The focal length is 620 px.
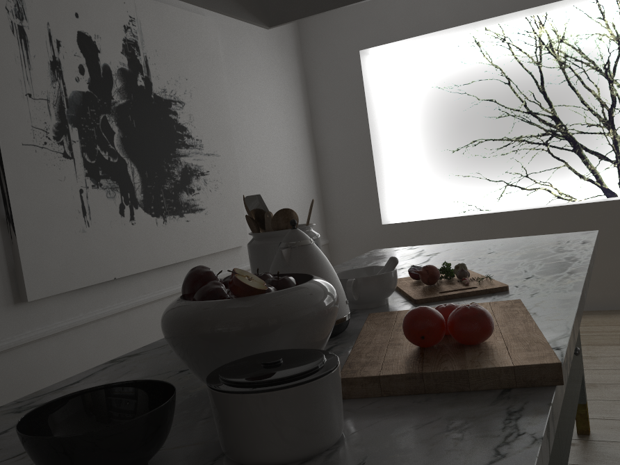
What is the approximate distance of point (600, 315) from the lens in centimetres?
379

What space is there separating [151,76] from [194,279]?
2.35 meters

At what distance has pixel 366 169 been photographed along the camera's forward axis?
4.52 meters

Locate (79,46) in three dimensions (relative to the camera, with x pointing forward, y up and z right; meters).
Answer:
(2.65, 0.79, -0.99)

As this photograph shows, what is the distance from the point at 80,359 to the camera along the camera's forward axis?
254cm

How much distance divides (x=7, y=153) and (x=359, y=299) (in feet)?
5.18

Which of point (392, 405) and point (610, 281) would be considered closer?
point (392, 405)

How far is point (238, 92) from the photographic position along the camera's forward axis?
380 centimetres

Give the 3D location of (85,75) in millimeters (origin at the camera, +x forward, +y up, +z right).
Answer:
(2660, 675, -967)

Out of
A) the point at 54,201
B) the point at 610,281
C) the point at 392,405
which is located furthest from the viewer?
the point at 610,281

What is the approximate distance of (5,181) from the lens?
7.46ft

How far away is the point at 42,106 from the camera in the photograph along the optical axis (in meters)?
2.45

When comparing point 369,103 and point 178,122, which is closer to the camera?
point 178,122

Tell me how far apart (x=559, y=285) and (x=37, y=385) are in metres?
1.93

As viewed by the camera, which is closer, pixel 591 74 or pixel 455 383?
pixel 455 383

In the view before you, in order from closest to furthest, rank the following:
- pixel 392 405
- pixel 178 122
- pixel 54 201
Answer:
pixel 392 405 < pixel 54 201 < pixel 178 122

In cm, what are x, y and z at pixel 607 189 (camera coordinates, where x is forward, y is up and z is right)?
(419, 29, 202)

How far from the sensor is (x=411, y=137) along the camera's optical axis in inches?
187

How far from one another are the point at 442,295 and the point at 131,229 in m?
1.81

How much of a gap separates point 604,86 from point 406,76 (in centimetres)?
138

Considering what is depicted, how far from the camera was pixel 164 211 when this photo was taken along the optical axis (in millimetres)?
3028

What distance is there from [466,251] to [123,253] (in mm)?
1508

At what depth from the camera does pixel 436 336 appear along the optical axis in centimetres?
91
